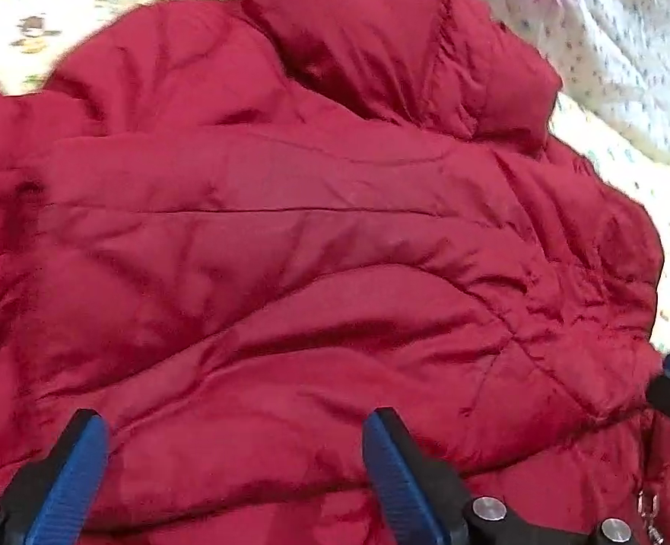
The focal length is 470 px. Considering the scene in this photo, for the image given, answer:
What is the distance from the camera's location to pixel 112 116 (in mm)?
157

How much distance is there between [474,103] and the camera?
0.291 m

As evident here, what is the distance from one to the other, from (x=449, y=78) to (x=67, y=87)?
22.8cm

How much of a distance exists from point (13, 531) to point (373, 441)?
77 mm

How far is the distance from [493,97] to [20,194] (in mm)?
291

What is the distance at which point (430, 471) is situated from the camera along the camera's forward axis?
87mm

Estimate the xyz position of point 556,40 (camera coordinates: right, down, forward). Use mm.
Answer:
(232, -223, 391)

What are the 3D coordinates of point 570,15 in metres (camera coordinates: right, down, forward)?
(0.244, -0.242, 0.368)

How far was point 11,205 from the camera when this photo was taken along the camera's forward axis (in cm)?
12.6

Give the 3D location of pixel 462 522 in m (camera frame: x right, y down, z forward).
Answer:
(0.025, 0.043, 0.073)

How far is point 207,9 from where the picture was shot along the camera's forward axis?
0.211 metres

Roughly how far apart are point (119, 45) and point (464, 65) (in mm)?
217

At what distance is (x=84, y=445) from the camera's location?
3.32 inches

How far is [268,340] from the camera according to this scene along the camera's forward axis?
0.146 meters

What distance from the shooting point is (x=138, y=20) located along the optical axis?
0.185 metres

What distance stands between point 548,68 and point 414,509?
1.111ft

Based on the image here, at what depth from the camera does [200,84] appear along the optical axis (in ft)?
0.597
